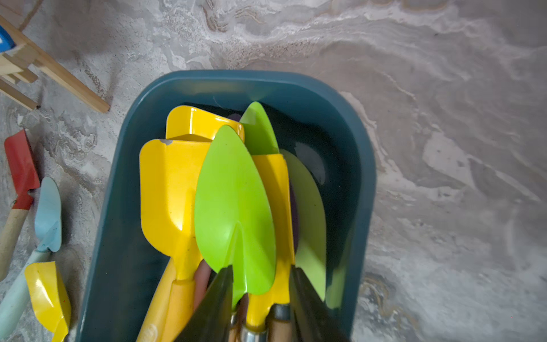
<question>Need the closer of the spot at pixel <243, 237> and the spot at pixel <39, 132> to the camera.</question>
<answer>The spot at pixel <243, 237></answer>
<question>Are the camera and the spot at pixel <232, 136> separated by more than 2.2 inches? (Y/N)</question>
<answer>Y</answer>
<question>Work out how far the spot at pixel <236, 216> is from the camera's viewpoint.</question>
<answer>4.4 inches</answer>
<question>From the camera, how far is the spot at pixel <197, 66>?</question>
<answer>8.0 inches</answer>
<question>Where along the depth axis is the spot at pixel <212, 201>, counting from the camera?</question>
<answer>4.7 inches</answer>
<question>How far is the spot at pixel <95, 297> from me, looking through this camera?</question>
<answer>5.4 inches</answer>
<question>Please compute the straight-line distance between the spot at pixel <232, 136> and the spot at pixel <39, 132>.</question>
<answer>15.6 inches</answer>
